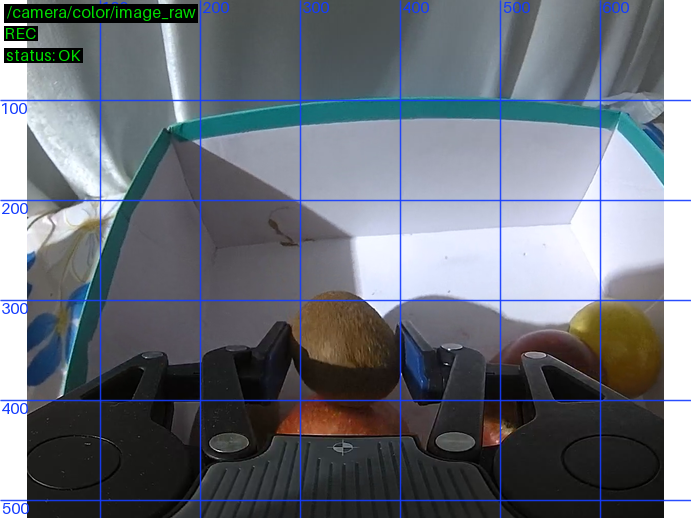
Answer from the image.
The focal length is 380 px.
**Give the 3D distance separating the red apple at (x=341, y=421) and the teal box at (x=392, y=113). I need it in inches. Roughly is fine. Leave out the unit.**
6

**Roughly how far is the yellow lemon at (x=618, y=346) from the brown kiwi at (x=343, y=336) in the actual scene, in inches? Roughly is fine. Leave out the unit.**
6

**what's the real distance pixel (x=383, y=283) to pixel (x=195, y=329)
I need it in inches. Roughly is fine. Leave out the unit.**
5

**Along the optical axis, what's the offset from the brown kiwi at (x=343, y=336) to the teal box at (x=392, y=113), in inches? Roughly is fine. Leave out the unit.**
3

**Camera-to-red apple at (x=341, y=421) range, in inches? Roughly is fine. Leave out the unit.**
5

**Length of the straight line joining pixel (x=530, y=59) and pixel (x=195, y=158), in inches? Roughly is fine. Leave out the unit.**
14

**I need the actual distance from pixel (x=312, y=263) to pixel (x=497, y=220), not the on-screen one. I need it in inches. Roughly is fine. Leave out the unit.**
5

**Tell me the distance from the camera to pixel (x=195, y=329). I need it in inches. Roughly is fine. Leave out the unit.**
9

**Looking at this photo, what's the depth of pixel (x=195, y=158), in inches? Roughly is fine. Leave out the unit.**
8

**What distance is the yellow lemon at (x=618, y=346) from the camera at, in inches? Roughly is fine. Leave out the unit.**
6

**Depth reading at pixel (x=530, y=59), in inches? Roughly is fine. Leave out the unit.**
13

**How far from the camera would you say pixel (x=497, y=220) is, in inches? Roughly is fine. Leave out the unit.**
10

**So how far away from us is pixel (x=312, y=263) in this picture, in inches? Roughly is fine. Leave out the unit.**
10

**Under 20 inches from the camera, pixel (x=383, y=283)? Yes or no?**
Yes.

